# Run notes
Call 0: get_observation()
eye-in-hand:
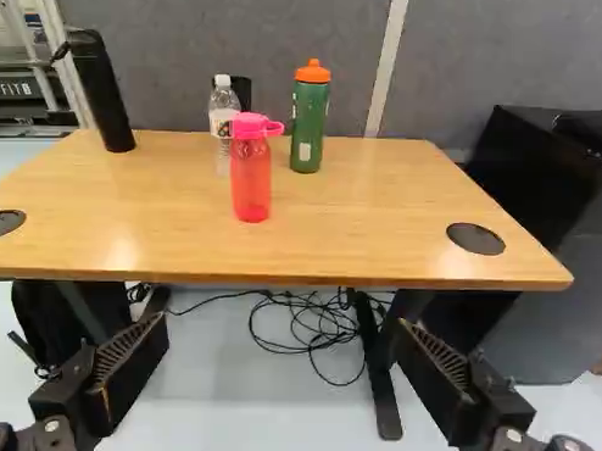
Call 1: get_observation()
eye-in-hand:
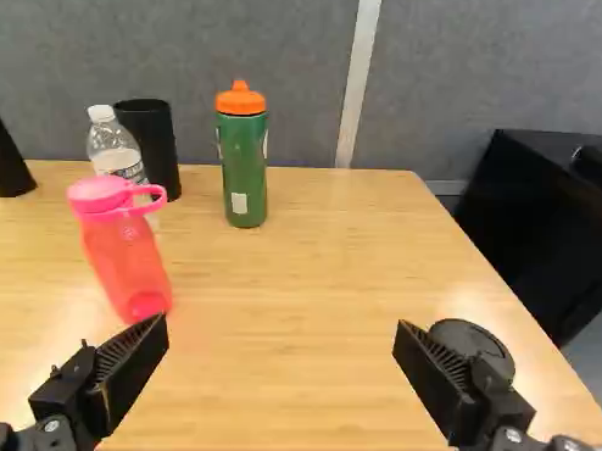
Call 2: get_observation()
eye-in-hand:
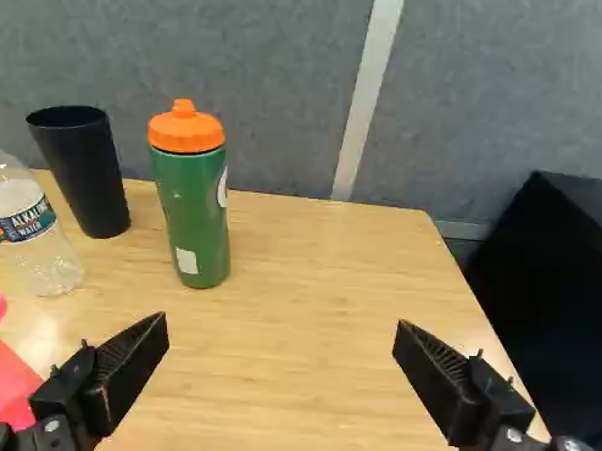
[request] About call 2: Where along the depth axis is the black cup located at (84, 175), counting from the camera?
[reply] 37 centimeters.
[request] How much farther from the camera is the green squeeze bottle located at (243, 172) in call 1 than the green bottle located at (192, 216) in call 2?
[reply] 13 centimeters.
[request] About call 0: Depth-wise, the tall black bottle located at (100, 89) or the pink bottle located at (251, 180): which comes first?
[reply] The pink bottle.
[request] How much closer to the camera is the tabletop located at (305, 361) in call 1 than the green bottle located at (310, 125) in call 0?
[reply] 29 centimeters.
